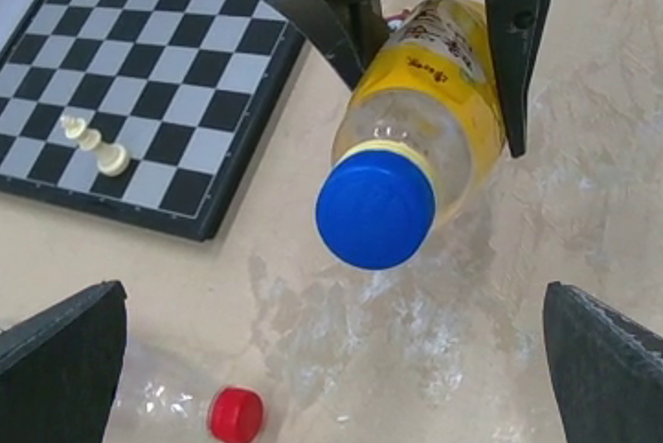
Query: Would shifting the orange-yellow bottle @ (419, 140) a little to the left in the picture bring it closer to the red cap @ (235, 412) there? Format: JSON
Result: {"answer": "yes"}
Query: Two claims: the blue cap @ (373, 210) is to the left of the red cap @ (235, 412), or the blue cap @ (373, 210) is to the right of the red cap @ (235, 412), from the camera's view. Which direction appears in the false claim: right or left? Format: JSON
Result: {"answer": "left"}
